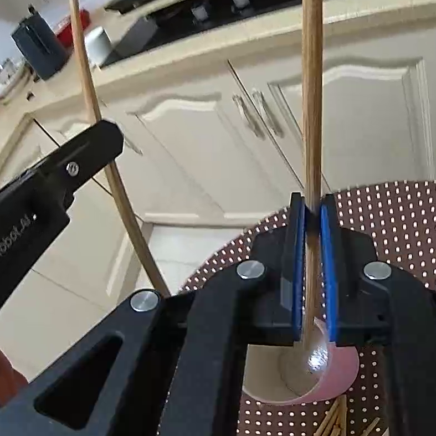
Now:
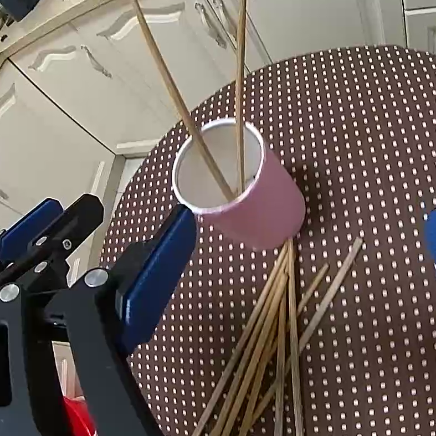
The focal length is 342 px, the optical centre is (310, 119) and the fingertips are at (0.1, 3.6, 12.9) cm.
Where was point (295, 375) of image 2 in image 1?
out of view
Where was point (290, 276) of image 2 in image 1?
[342, 428]
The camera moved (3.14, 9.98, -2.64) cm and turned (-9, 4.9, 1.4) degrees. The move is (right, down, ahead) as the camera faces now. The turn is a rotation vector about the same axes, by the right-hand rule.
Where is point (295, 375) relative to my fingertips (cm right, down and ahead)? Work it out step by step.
Same point in image 1: out of view, so can't triangulate
Estimated depth ≈ 22.6 cm
Right of the camera ≈ -1.3 cm
Down from the camera ≈ 21.3 cm
From the fingertips = (right, down, depth) − fingertips = (-1.3, 21.3, 22.6) − (0.1, 3.6, 12.9) = (-1.4, 17.7, 9.7) cm
Is that point where the fingertips would close? no
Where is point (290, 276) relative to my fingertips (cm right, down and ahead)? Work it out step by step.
Same point in image 1: (342, 428)
Lens distortion: too large to triangulate
Estimated depth ≈ 27.4 cm
Right of the camera ≈ -1.7 cm
Down from the camera ≈ 13.6 cm
From the fingertips = (right, down, depth) − fingertips = (-1.7, 13.6, 27.4) − (0.1, 3.6, 12.9) = (-1.8, 10.0, 14.5) cm
Is that point where the fingertips would close? no
